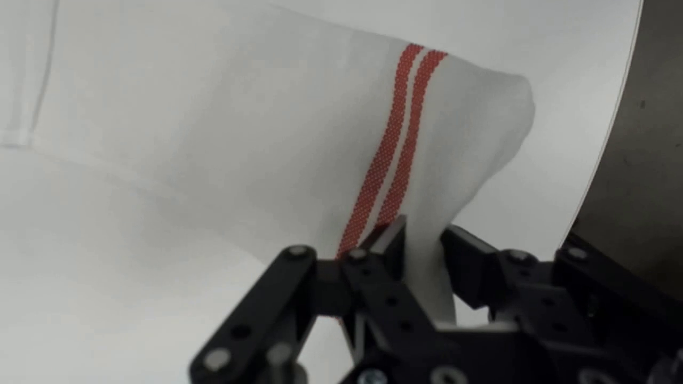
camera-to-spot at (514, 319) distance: 9.8 centimeters.
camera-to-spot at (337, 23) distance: 22.1 centimeters.
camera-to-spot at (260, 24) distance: 22.1 centimeters.
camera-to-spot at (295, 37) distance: 21.9 centimeters.
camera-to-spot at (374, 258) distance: 12.6 centimeters.
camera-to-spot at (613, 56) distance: 21.4 centimeters.
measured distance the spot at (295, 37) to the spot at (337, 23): 2.5 centimeters.
